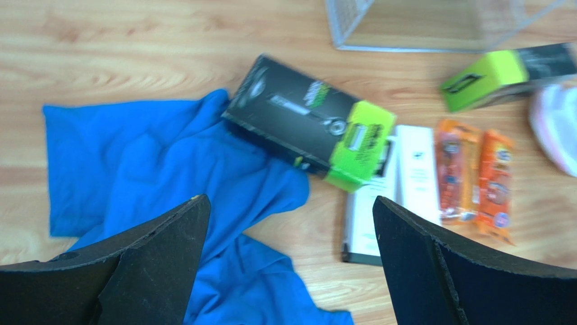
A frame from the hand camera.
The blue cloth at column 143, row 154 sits 33.5 cm from the camera.
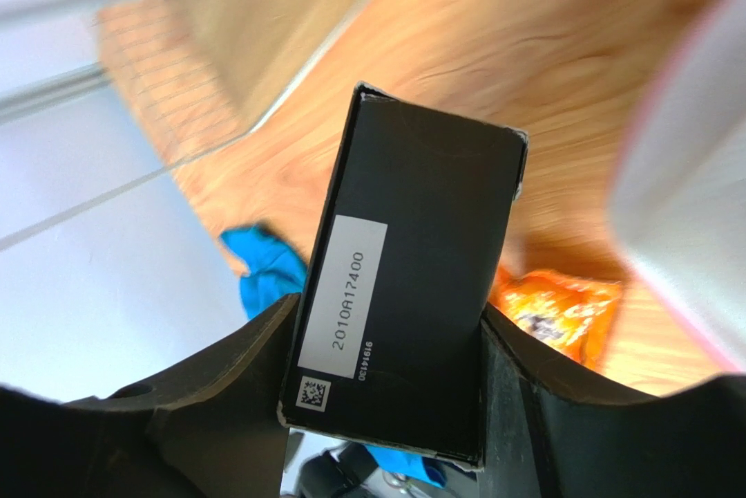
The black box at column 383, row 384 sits 11.1 cm from the camera.
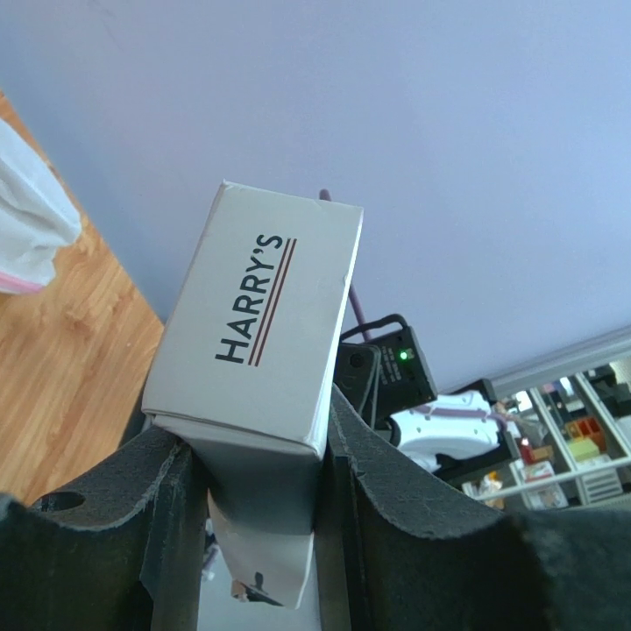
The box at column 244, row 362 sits 9.8 cm from the camera.
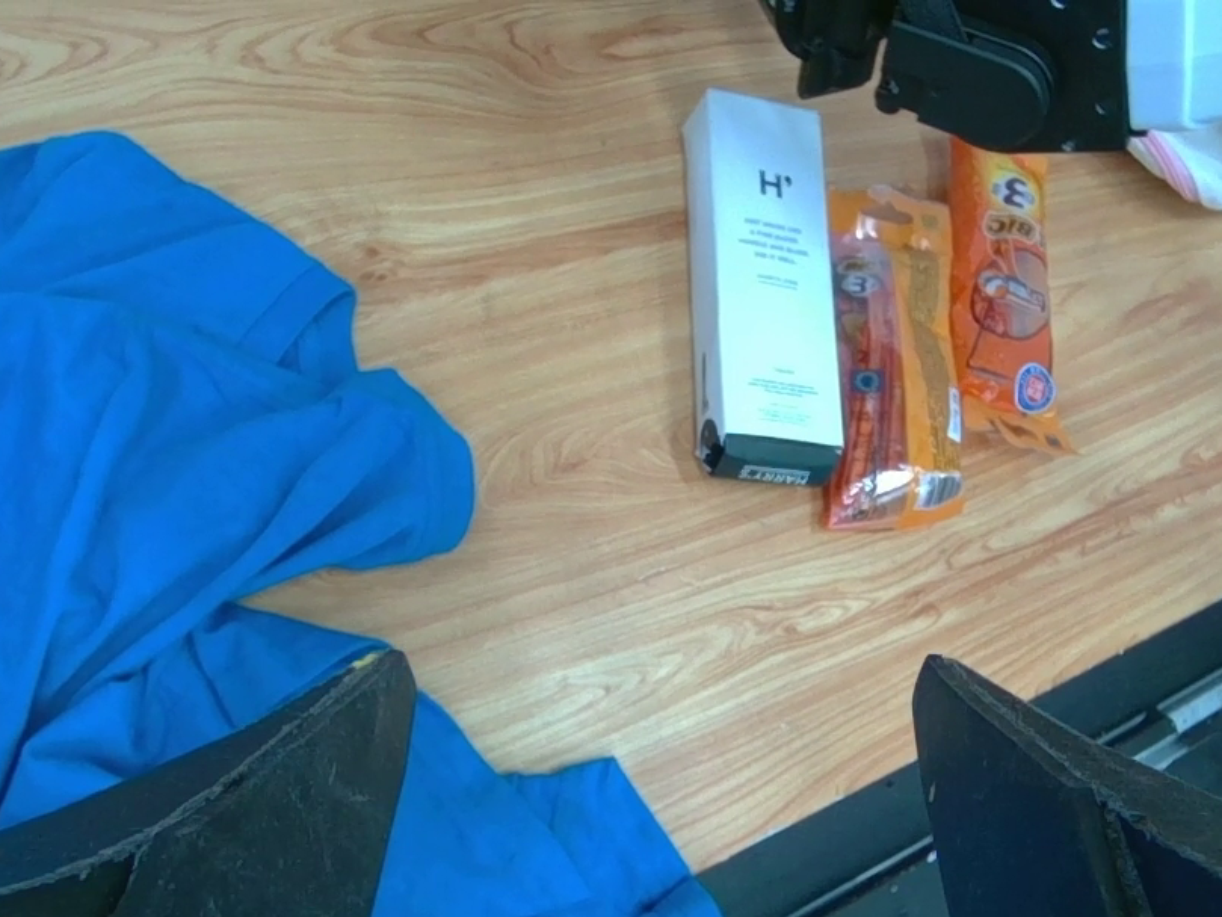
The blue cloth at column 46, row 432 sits 31.1 cm from the camera.
